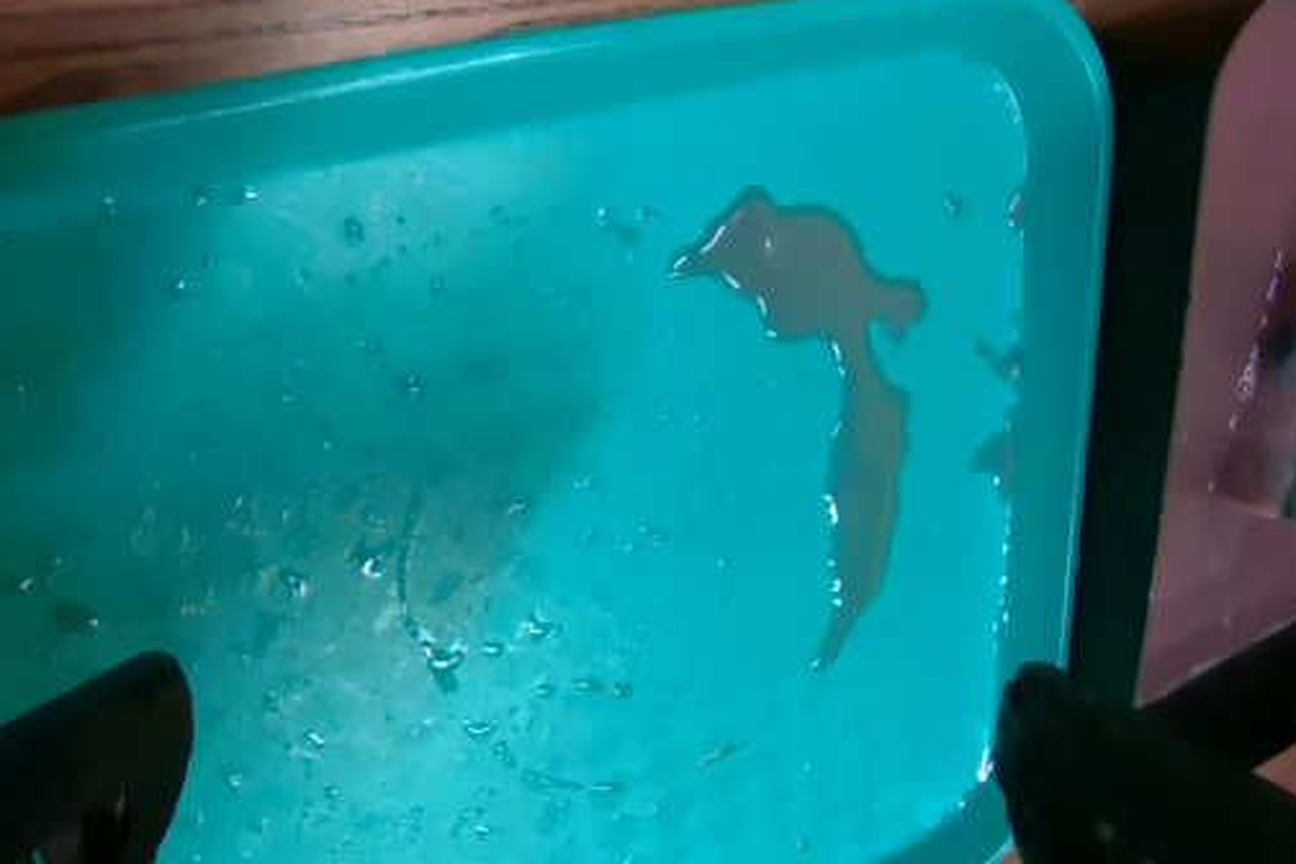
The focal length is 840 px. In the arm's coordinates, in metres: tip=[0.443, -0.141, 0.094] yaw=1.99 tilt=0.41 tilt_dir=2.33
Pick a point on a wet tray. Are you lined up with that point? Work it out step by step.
Wet tray: at (284, 453)
Spot straight below the gripper: (419, 426)
Offset right in the image ~ -0.029 m
Offset up in the image ~ -0.003 m
Image right, in the arm's axes = (cos(yaw), sin(yaw)) = (cos(1.99), sin(1.99)) = (-0.407, 0.913)
Image up, in the arm's axes = (-sin(yaw), cos(yaw)) = (-0.913, -0.407)
Move = offset right * image right + offset up * image up = -0.029 * (-0.407, 0.913) + (-0.003) * (-0.913, -0.407) = (0.015, -0.025) m
New position = tip + move = (0.443, -0.141) + (0.015, -0.025) = (0.458, -0.166) m
Distance to move = sqrt(0.015**2 + (-0.025)**2) = 0.029 m
Lined up (within 0.02 m)? 0.029 >= 0.02, so no
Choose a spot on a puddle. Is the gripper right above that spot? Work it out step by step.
Puddle: at (849, 428)
Spot straight below the gripper: (419, 426)
Offset right in the image ~ 0.118 m
Offset up in the image ~ -0.016 m
Image right, in the arm's axes = (cos(yaw), sin(yaw)) = (cos(1.99), sin(1.99)) = (-0.407, 0.913)
Image up, in the arm's axes = (-sin(yaw), cos(yaw)) = (-0.913, -0.407)
Move = offset right * image right + offset up * image up = 0.118 * (-0.407, 0.913) + (-0.016) * (-0.913, -0.407) = (-0.033, 0.114) m
New position = tip + move = (0.443, -0.141) + (-0.033, 0.114) = (0.410, -0.027) m
Distance to move = sqrt((-0.033)**2 + 0.114**2) = 0.119 m
Lined up (within 0.02 m)? 0.119 >= 0.02, so no
